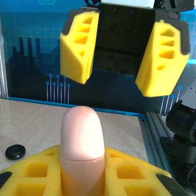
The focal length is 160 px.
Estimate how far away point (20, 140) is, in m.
0.470
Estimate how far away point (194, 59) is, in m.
0.613
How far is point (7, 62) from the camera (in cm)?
80.5
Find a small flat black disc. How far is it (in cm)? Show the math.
Position in the image: (14, 151)
Edges: (5, 152), (25, 152)
Apparent span = 25 − 5 = 20 px
Actual span ≈ 4.8 cm
Depth = focal length × actual span ÷ apparent span = 160 × 4.8 ÷ 20 = 38.4 cm
